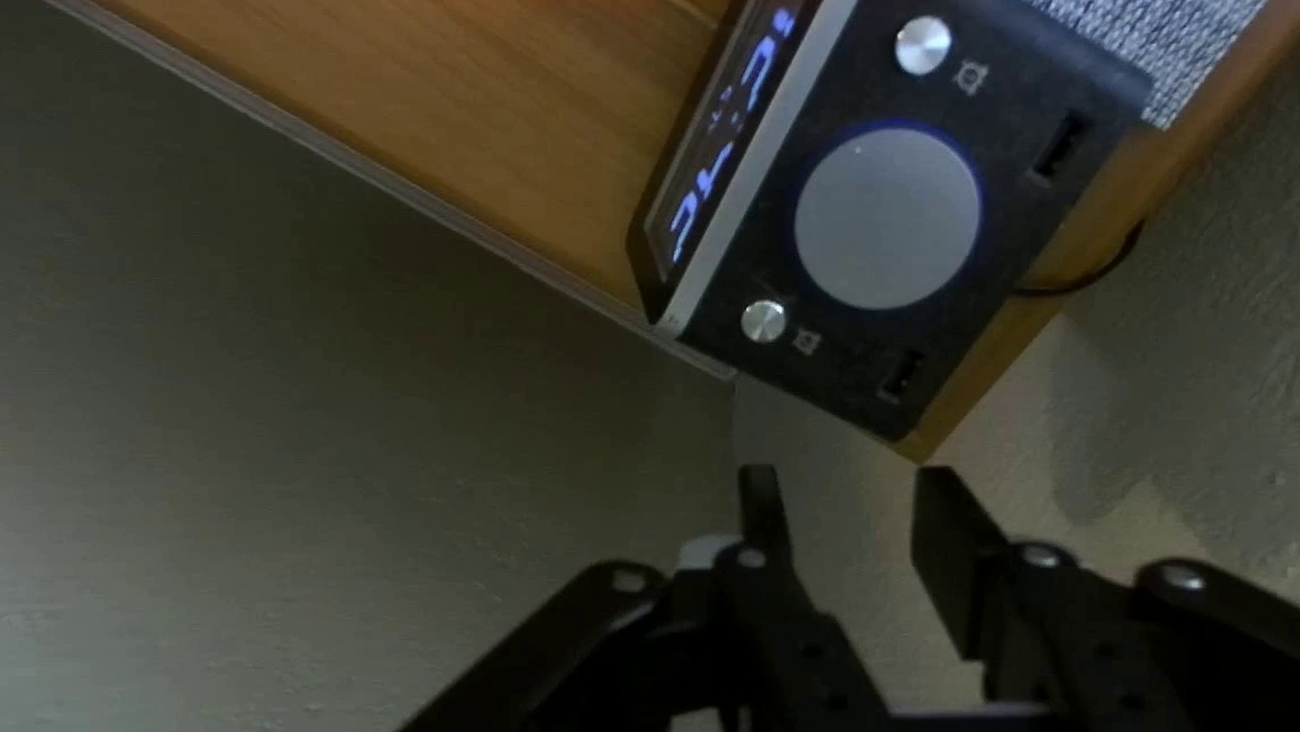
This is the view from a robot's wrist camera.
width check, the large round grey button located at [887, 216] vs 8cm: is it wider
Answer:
no
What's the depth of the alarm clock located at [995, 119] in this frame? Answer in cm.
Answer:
17.1
